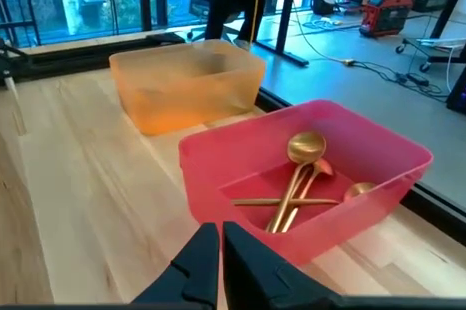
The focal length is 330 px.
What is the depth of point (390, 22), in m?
3.515
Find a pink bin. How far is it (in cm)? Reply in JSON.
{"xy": [237, 166], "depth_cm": 33.8}
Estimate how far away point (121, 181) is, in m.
0.341
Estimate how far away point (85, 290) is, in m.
0.242
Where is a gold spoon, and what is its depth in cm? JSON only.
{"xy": [261, 201], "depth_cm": 29.9}
